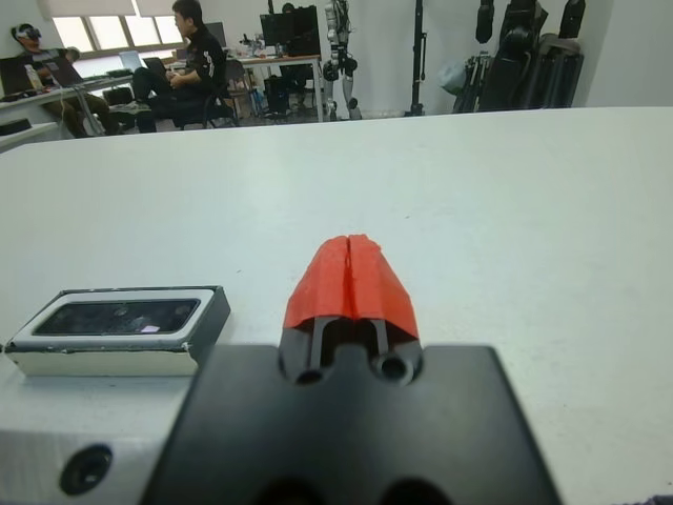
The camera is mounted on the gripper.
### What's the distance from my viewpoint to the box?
The box appears at a camera distance of 155 millimeters.

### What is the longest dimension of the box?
At full length, the box measures close to 105 millimeters.

